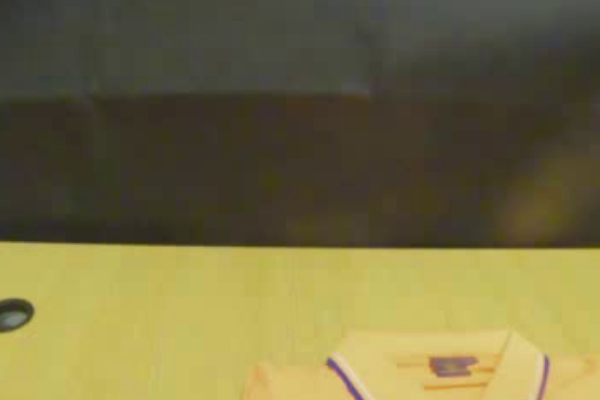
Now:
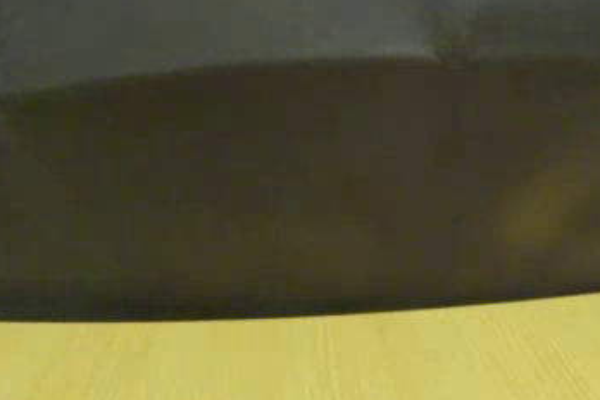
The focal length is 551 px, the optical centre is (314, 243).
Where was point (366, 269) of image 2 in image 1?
[318, 219]
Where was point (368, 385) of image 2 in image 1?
[312, 283]
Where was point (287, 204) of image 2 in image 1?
[273, 176]
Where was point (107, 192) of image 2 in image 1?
[163, 162]
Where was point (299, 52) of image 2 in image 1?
[288, 87]
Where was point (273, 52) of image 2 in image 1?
[273, 86]
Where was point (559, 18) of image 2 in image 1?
[455, 71]
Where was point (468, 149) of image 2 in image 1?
[386, 150]
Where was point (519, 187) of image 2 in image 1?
[418, 174]
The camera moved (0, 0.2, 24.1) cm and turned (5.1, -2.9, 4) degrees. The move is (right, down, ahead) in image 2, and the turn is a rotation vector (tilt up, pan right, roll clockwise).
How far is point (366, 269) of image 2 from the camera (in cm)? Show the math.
Same point in image 1: (318, 219)
Lens distortion: small
Without the rotation = (318, 219) rotated by (-5.1, 2.9, -4) degrees = (346, 267)
Parallax in x = 346 - 366 = -20 px
Pixels from centre = 346 - 314 = 32 px
Depth = (focal length * move right - pixels from centre * move ahead) / parallax = (551 * 0 - 32 * 24.1) / (-20) = (0 - 771.2) / (-20) = -771.2 / (-20) = 38.6 cm
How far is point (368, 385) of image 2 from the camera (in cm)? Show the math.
Same point in image 1: (312, 283)
Lens distortion: too large to triangulate
Depth by eye ~ 30.2 cm
